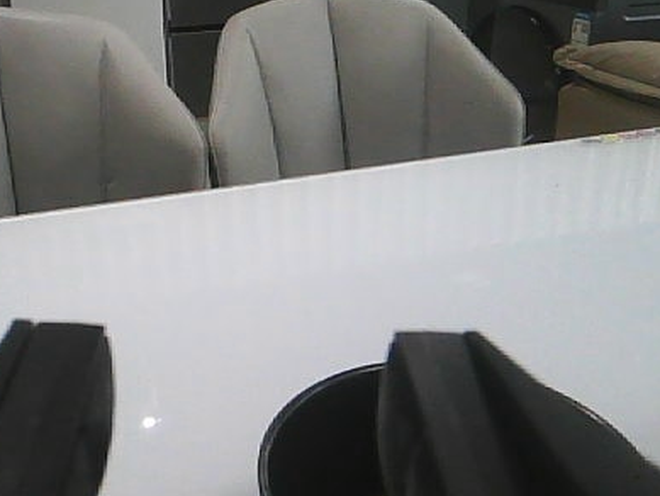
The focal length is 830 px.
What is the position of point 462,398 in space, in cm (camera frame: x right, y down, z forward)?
(1.5, 1.8, 10.3)

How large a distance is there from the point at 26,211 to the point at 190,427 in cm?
70.2

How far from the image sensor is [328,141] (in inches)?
50.47

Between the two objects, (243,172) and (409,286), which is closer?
(409,286)

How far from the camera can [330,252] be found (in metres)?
0.784

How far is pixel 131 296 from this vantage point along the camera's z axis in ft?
2.296

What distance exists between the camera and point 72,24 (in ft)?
3.673

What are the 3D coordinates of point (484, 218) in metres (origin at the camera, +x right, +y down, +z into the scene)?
(0.155, -0.031, 0.862)

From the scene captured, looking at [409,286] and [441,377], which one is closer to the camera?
[441,377]

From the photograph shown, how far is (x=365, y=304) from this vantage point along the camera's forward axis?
0.696m

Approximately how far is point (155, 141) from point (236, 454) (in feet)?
2.177

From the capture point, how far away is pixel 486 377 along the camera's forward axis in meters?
0.104

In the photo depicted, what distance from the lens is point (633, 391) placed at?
591 millimetres

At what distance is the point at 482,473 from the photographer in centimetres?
9.2

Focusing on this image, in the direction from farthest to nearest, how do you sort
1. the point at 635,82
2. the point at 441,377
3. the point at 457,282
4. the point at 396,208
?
the point at 635,82 > the point at 396,208 > the point at 457,282 > the point at 441,377

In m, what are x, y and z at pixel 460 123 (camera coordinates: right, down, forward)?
(0.196, -0.188, 1.269)

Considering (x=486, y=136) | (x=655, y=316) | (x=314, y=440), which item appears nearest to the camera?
(x=314, y=440)

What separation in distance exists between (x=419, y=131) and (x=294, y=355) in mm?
740

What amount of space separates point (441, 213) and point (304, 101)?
1.458ft

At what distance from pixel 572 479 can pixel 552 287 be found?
2.184 feet

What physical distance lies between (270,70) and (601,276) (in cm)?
63.2

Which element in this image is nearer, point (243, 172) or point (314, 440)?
point (314, 440)

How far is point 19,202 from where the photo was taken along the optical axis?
3.709 ft
